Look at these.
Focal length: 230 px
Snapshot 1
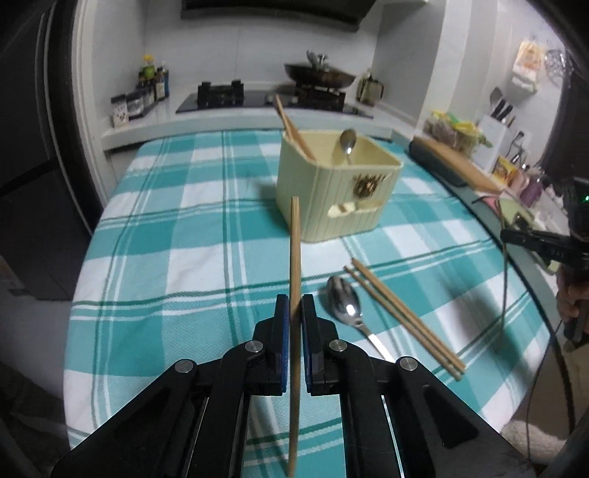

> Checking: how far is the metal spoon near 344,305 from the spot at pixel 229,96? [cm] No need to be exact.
I get 83 cm.
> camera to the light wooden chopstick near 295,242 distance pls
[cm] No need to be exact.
That's 15 cm.
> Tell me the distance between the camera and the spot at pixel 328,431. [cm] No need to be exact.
The camera is 16 cm from the spot at pixel 328,431.
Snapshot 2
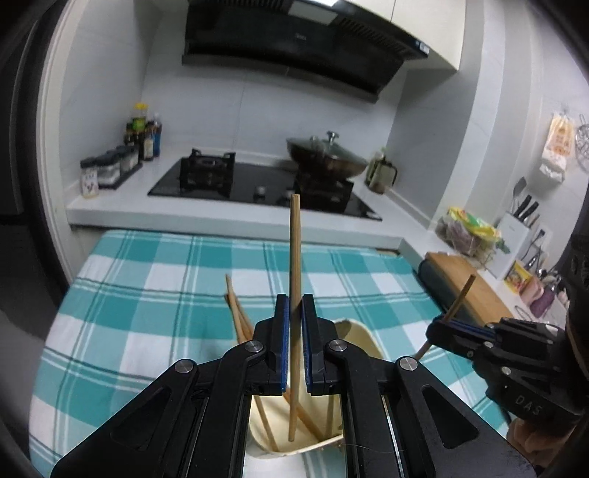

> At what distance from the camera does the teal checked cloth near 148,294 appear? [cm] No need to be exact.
Roughly 34 cm.
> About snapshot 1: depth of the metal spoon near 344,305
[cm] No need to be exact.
It's 24 cm away.
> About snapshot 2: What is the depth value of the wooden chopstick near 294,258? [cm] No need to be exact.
15 cm, roughly.
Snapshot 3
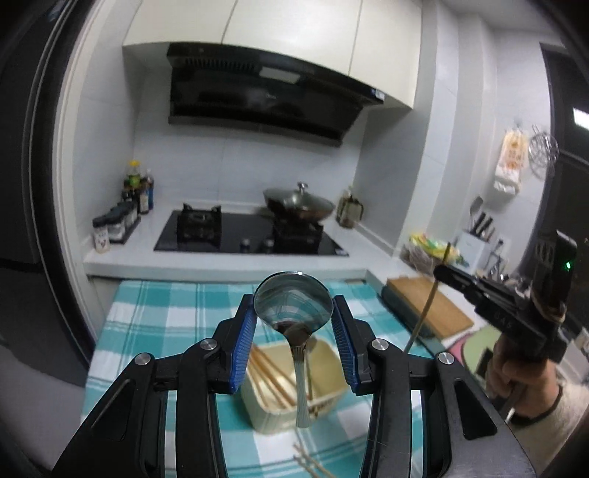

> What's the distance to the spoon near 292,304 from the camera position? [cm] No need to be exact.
Maybe 11 cm.
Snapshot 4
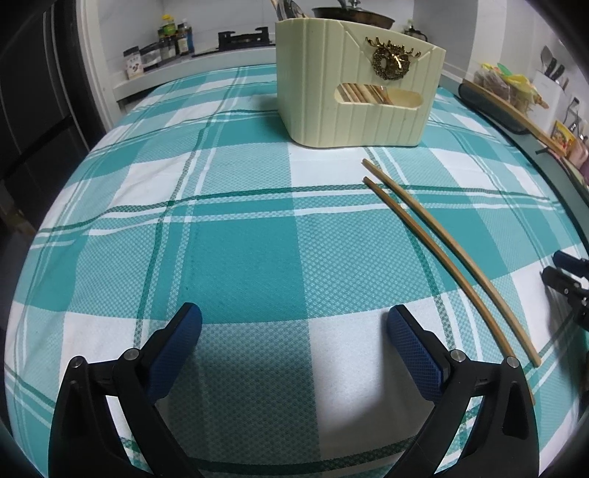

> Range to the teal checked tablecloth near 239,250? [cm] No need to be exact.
Looks like 13 cm.
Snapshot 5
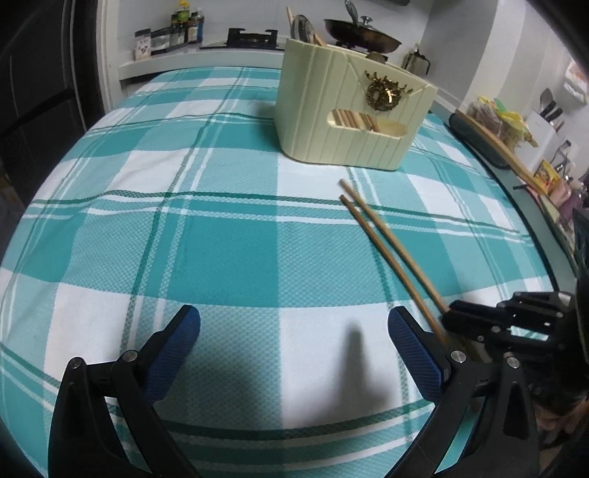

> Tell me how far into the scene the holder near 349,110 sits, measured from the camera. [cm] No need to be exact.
I'd say 18 cm.
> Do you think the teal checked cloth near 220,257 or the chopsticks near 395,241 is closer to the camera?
The teal checked cloth.
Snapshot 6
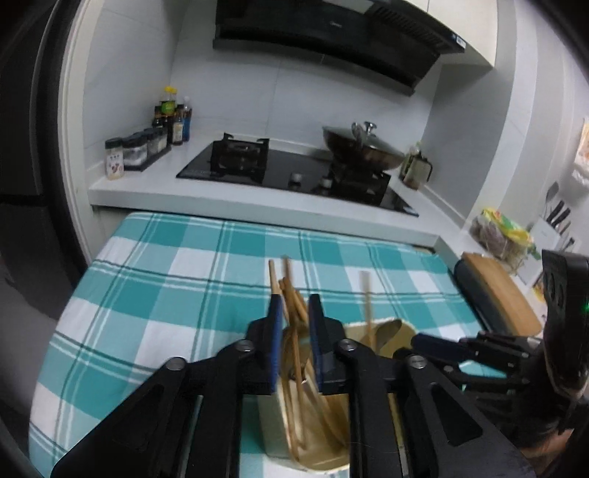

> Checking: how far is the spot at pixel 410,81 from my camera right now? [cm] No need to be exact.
That's 71 cm.
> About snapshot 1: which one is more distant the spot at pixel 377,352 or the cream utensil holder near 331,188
I think the cream utensil holder near 331,188.
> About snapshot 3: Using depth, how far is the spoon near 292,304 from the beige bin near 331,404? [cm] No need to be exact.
Looks like 32 cm.
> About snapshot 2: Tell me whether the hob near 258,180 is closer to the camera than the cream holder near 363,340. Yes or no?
no
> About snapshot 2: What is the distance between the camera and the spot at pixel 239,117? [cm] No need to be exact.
88 cm, roughly.
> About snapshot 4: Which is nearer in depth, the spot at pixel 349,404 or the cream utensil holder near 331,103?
Going with the spot at pixel 349,404.
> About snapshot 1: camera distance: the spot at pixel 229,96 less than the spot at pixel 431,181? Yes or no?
no
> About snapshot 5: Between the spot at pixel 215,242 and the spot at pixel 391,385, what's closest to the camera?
The spot at pixel 391,385 is nearer.
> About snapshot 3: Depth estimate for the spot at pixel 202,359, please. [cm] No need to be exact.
The spot at pixel 202,359 sits about 7 cm away.
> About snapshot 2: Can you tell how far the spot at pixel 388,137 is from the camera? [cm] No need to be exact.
About 106 cm from the camera.
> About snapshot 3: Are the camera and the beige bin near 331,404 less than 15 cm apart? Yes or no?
no
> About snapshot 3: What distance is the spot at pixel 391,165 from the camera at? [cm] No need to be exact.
It's about 101 cm away.
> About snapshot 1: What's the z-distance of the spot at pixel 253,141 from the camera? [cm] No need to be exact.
Looks like 56 cm.
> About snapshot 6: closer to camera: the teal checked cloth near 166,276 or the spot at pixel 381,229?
The teal checked cloth near 166,276, it seems.
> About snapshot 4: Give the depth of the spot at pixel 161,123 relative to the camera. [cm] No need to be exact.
Its depth is about 27 cm.
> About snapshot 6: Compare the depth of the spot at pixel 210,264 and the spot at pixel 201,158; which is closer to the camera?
Should be the spot at pixel 210,264.
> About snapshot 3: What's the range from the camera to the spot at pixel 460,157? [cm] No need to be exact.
The depth is 79 cm.
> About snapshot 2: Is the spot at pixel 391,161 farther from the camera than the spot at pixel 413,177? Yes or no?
yes
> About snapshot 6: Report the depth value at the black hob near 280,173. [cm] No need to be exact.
I'd estimate 68 cm.
